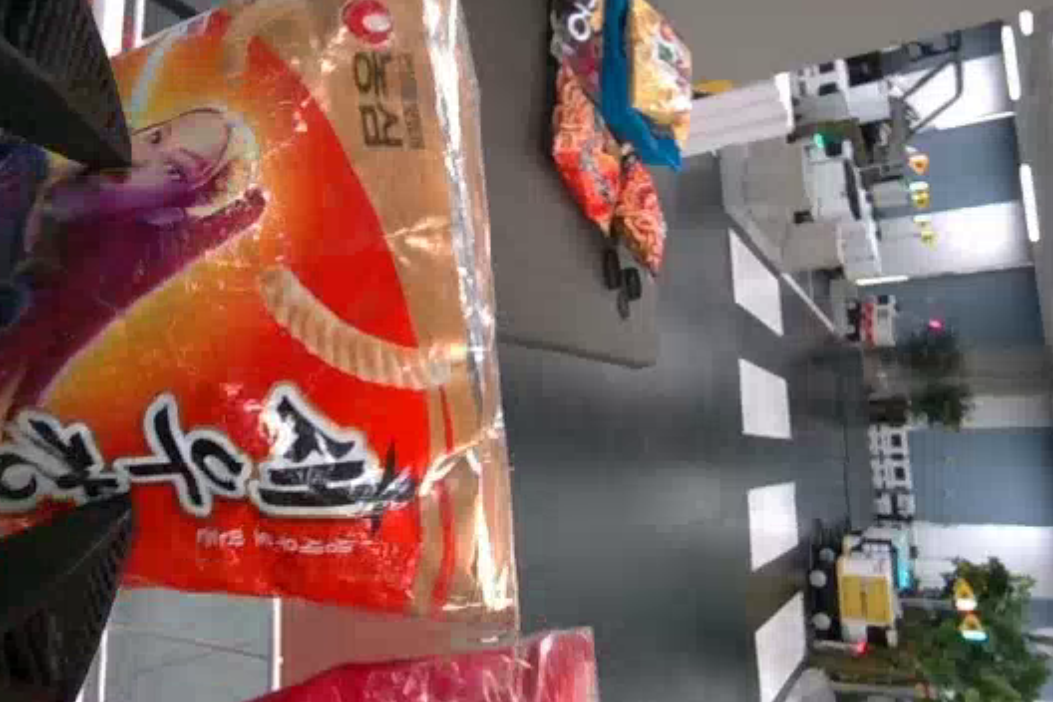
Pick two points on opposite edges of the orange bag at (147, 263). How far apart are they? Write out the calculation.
True span ≈ 11.7 cm
Opposite edges: (147, 46), (147, 583)
Apparent span = 583 - 46 = 537 px
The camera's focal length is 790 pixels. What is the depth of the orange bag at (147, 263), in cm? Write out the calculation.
Depth = focal length · true span / apparent span = 790 · 11.7 / 537 = 17.2 cm
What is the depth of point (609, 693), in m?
3.17
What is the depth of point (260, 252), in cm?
15.8
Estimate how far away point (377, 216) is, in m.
0.16
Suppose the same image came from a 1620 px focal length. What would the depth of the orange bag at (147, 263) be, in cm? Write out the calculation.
Depth = focal length · true span / apparent span = 1620 · 11.7 / 537 = 35.3 cm
